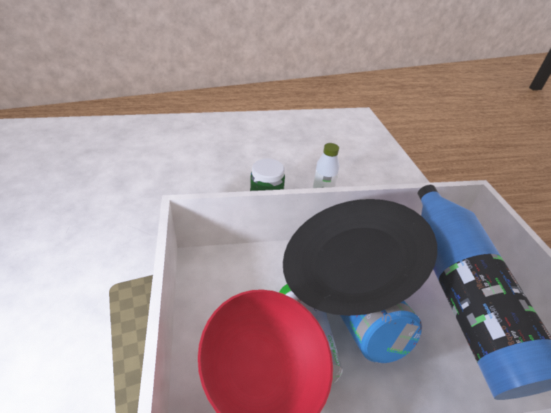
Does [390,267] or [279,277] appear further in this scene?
[279,277]

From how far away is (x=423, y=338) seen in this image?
574mm

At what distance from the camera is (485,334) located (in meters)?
0.436

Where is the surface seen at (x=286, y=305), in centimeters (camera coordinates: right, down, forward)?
(1.5, 12.9, 47.9)

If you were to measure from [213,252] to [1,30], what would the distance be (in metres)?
2.240

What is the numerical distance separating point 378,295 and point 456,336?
7.79 inches

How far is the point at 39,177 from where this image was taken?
31.78 inches

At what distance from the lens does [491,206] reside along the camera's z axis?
67.6 centimetres

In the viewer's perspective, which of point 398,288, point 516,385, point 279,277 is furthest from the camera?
point 279,277

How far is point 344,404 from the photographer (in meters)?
0.493

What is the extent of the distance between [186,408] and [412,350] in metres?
0.336

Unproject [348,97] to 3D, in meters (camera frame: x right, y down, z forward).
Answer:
(0.552, -0.822, 2.759)

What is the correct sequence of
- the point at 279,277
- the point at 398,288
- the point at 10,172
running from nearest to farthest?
the point at 398,288 < the point at 279,277 < the point at 10,172

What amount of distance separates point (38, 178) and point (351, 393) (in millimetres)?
762

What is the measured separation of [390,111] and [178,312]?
2422mm

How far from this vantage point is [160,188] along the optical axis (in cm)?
80.7

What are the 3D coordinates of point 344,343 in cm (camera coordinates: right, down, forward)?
(10.5, 20.9, 55.8)

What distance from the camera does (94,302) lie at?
1.923 ft

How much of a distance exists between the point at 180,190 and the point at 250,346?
0.436 m

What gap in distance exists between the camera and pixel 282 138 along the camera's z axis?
99.8cm

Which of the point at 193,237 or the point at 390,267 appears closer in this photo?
the point at 390,267

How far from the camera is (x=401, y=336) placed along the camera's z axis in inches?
18.90
